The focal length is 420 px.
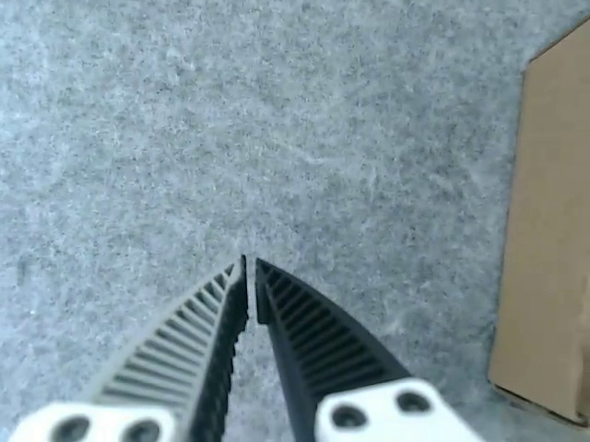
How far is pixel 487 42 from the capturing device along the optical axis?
7.13 inches

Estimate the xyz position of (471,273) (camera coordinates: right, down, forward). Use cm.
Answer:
(7.4, 2.1, 17.4)

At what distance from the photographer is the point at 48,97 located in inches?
6.71

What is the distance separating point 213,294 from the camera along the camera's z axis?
0.117 metres

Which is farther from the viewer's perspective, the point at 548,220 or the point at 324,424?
the point at 548,220

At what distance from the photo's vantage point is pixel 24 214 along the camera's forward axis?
6.57 inches

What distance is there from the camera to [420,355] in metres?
0.170

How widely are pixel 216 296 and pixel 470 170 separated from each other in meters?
0.122

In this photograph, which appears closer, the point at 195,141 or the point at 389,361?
the point at 389,361

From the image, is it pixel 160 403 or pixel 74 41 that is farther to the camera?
pixel 74 41

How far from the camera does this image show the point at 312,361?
90 millimetres

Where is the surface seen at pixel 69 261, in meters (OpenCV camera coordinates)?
(-0.089, 0.015, 0.166)

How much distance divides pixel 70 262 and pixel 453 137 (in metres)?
0.165

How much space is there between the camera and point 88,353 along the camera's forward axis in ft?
0.538

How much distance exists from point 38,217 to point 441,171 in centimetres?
16.5

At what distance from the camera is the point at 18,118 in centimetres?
16.9

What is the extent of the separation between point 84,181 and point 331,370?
13.3 cm

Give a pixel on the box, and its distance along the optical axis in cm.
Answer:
(549, 231), 15.8 cm
